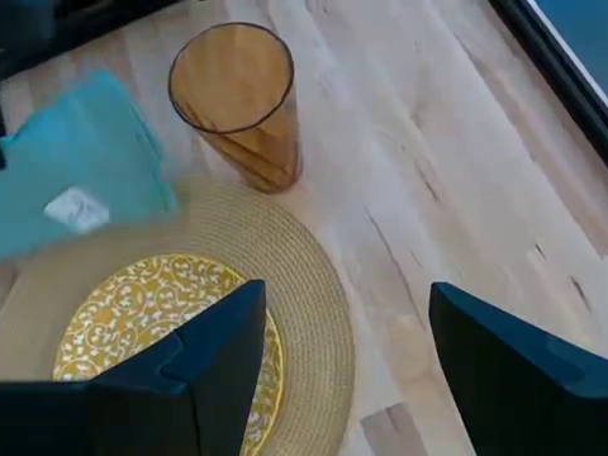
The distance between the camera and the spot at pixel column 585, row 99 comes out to 40.2 cm.
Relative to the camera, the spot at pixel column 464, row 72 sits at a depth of 44.3 cm.
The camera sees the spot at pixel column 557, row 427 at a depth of 5.9 cm.
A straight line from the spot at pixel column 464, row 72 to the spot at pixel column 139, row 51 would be 38.5 cm long.
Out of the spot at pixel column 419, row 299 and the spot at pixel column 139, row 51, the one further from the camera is the spot at pixel column 139, row 51.
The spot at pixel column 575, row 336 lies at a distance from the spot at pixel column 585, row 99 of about 23.2 cm.
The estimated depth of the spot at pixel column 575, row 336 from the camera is 35.9 cm.
